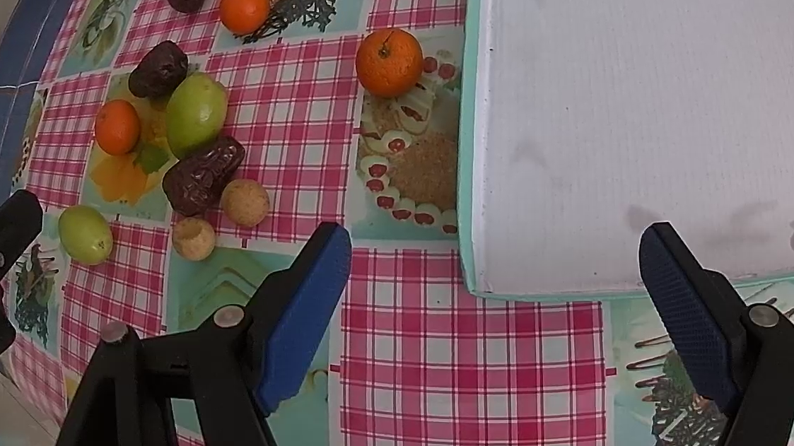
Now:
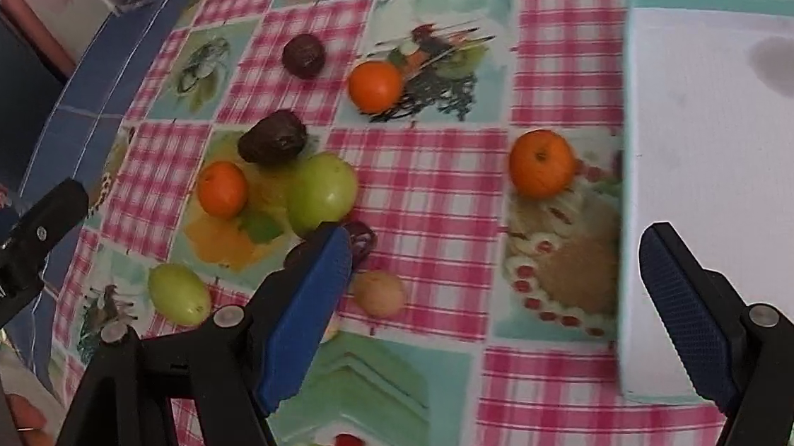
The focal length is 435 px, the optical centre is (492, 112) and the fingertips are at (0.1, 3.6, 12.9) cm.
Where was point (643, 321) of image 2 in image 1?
[496, 217]
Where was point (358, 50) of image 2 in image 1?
out of view
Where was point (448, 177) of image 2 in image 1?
[309, 85]
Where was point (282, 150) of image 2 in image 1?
[164, 80]
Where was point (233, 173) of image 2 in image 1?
[125, 110]
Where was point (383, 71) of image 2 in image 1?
out of view
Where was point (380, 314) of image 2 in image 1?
[248, 224]
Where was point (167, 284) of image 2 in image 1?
[71, 224]
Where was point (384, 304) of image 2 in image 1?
[248, 212]
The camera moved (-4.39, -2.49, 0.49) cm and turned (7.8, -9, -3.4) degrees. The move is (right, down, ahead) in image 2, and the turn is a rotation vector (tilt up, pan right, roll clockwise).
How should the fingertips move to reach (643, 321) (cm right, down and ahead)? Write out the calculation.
Same point in image 1: (496, 217)
Lens distortion: too large to triangulate
Depth by eye ≈ 18.5 cm
Right of the camera ≈ 7.3 cm
Down from the camera ≈ 10.2 cm
Offset = (right, down, depth) − fingertips = (7.3, 10.2, 18.5) − (0.1, 3.6, 12.9) = (7.2, 6.6, 5.6) cm
Between the fingers? no
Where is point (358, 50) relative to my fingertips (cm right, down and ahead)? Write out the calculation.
Same point in image 1: out of view, so can't triangulate
Depth by eye ≈ 32.5 cm
Right of the camera ≈ -10.4 cm
Down from the camera ≈ -4.8 cm
Offset = (right, down, depth) − fingertips = (-10.4, -4.8, 32.5) − (0.1, 3.6, 12.9) = (-10.5, -8.4, 19.6) cm
Between the fingers? no
